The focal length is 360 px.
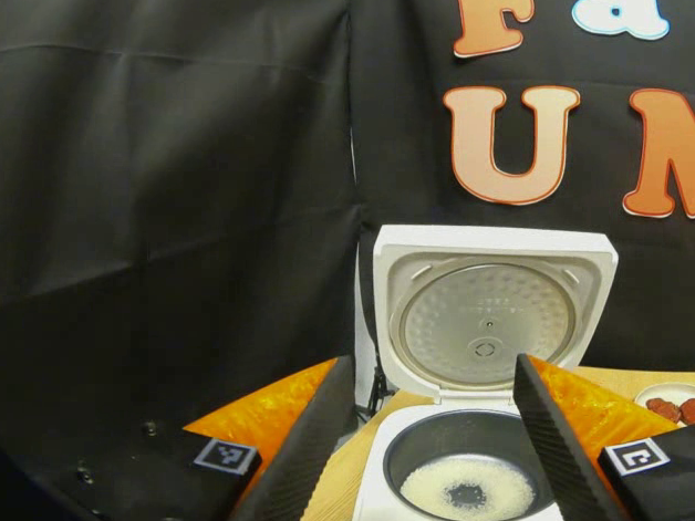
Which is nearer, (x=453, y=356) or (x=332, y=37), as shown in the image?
(x=453, y=356)

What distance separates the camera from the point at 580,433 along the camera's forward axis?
0.255ft

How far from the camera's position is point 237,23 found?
0.60 metres

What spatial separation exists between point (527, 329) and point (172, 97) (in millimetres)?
693

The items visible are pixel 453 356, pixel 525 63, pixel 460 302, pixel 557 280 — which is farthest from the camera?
pixel 525 63

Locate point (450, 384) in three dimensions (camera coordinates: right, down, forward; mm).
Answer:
(122, 183, 415)

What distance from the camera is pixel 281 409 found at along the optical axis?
115mm

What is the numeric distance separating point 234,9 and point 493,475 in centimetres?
108.8

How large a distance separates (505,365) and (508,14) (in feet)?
2.94

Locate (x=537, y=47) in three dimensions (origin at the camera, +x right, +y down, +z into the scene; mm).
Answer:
(417, -568, 594)

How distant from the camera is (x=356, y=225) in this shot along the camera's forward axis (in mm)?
1104

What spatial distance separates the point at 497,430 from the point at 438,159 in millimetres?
767

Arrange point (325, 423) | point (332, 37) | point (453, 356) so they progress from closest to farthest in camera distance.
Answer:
point (325, 423) < point (453, 356) < point (332, 37)

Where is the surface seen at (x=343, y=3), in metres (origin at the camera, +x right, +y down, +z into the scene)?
(-0.076, -0.930, 0.872)

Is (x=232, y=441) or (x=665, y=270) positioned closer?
(x=232, y=441)

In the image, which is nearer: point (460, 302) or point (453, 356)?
point (460, 302)

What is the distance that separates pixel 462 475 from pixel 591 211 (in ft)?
2.16

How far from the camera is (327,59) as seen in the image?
2.841 ft

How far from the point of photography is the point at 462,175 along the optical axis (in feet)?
2.79

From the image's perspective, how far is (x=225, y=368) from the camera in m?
0.75

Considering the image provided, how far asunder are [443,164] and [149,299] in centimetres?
78.6

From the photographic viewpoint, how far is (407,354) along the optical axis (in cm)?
40.4

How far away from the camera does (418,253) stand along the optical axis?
325 millimetres
